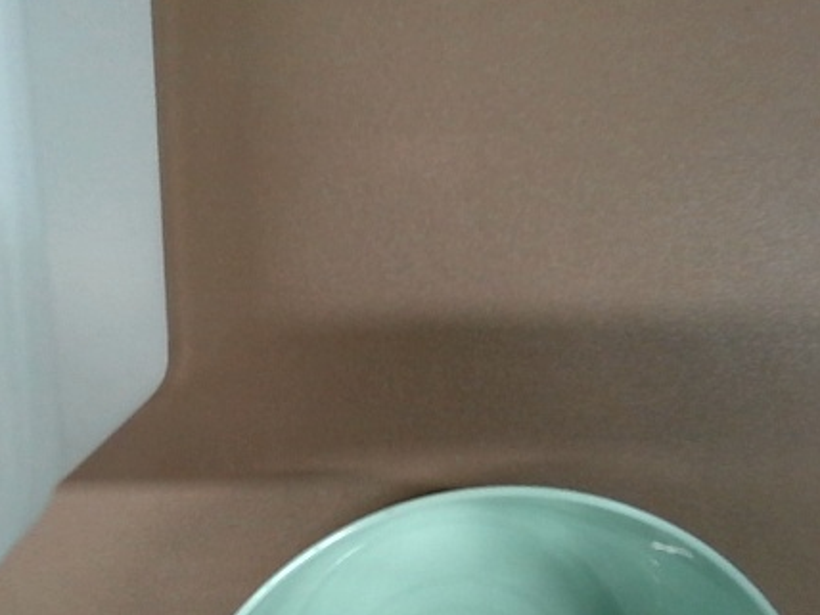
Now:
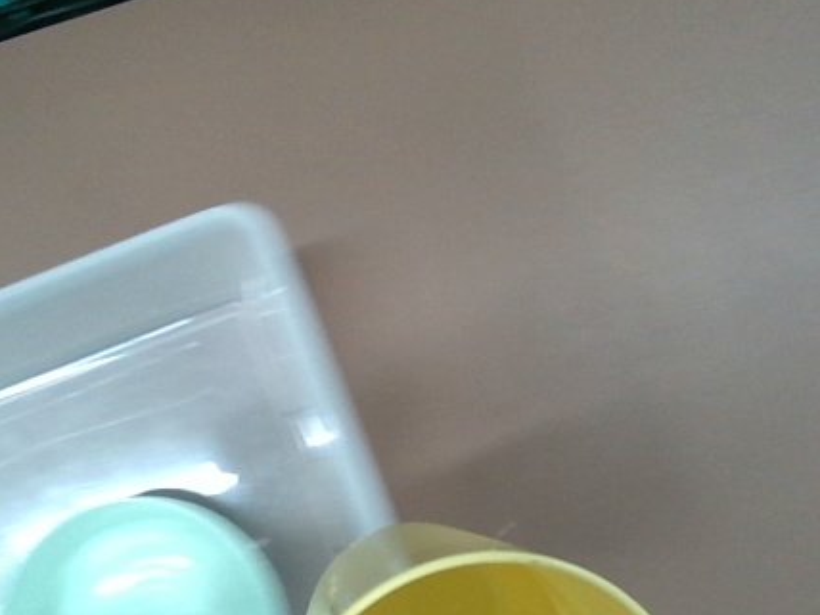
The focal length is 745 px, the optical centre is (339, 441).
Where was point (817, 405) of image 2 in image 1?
out of view
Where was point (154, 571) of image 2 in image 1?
out of view
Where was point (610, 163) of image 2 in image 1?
out of view
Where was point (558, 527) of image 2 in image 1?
[618, 126]
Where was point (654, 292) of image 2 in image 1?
out of view
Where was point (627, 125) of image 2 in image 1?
out of view
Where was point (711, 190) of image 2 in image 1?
out of view
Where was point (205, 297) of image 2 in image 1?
out of view
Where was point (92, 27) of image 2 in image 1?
out of view
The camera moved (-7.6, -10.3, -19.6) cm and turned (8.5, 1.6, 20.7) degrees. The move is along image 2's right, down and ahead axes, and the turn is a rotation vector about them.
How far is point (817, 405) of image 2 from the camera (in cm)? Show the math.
Match in image 1: out of view, so can't triangulate
Depth by eye: about 37.4 cm
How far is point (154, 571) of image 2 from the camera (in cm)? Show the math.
Match in image 1: out of view, so can't triangulate
Depth by eye: about 35.3 cm
